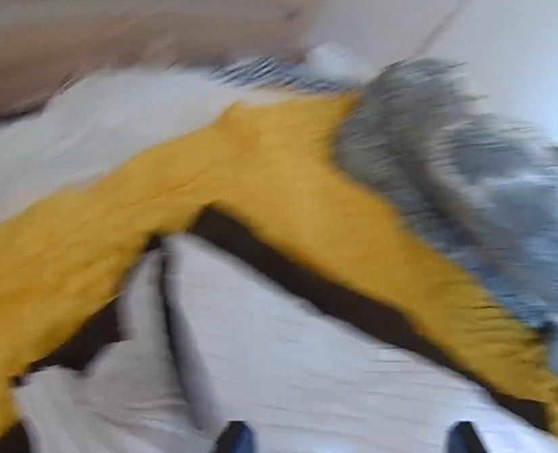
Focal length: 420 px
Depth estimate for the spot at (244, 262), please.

It's 0.270 m away.

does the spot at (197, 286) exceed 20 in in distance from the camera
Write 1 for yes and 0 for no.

0

